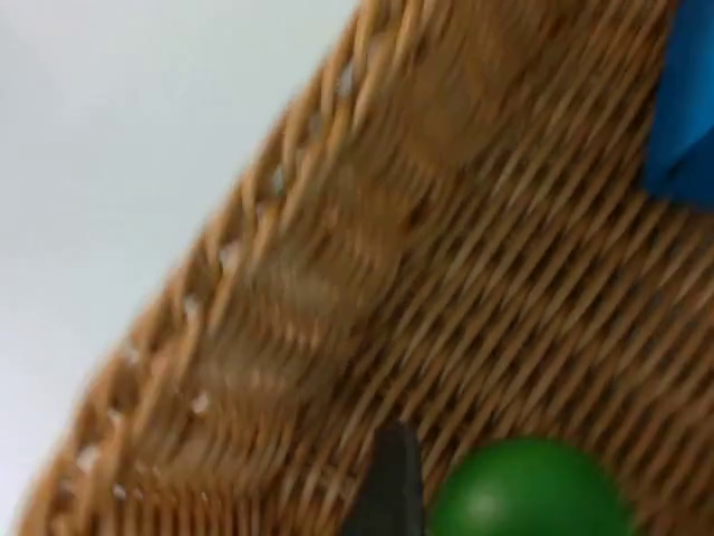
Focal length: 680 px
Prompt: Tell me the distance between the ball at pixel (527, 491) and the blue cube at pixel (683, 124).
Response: approx. 90 mm

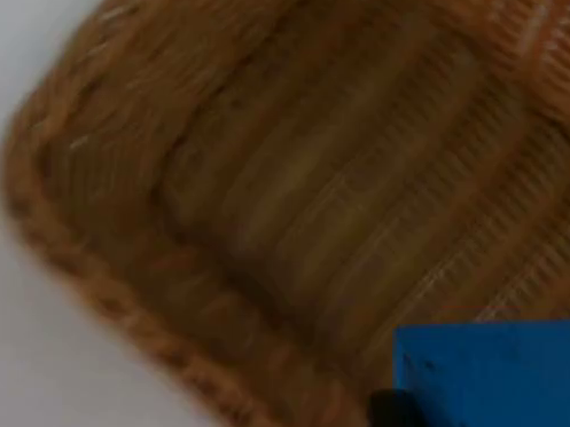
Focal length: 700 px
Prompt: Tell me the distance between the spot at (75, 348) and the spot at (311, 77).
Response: approx. 137 mm

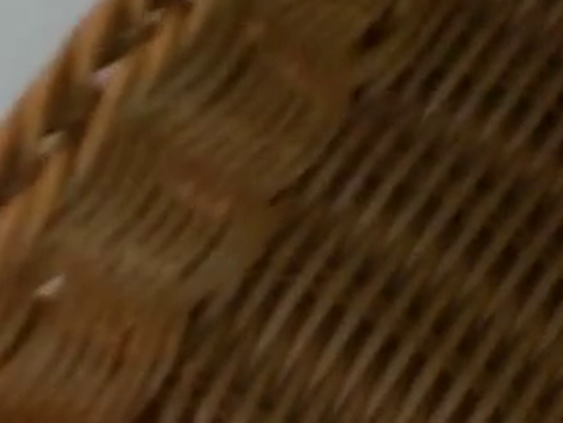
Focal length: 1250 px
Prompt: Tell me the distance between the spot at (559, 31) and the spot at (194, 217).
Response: approx. 75 mm

